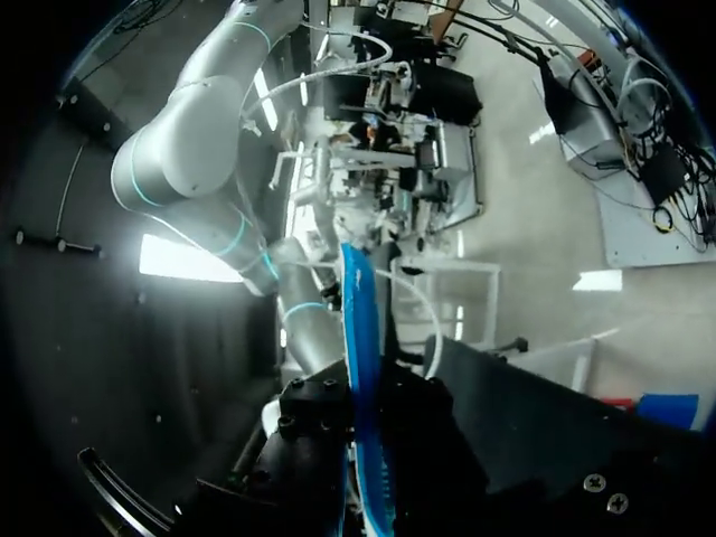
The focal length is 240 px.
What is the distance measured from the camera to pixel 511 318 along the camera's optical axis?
114.8 cm

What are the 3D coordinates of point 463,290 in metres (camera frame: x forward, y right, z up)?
(1.778, 0.788, -0.120)

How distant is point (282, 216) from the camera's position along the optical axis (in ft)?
16.834

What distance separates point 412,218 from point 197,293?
329.3 centimetres

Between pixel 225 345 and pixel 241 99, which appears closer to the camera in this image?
pixel 241 99

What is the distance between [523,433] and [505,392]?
7.3 centimetres

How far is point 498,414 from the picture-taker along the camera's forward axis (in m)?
0.266

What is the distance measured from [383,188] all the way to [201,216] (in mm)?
3944

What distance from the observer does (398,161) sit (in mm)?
1787

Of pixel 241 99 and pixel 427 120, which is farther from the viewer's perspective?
pixel 427 120

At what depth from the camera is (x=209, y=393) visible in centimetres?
292.1

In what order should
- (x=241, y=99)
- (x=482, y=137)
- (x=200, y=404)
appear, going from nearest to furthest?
(x=241, y=99) < (x=482, y=137) < (x=200, y=404)

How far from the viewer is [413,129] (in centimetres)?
203.7

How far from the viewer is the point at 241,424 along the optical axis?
10.969 ft

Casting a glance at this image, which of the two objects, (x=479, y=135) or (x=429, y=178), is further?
(x=429, y=178)

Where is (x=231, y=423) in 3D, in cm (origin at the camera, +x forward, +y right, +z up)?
(316.3, -243.2, -268.9)

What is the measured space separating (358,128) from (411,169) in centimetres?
77.2

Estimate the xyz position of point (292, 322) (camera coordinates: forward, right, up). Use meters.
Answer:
(0.407, -0.130, -0.085)

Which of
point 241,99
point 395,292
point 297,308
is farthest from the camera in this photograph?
point 395,292

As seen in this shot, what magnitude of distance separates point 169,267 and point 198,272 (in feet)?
1.470

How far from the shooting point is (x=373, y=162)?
6.073ft

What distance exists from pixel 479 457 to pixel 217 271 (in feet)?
8.931

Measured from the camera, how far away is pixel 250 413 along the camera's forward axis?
3.789 metres
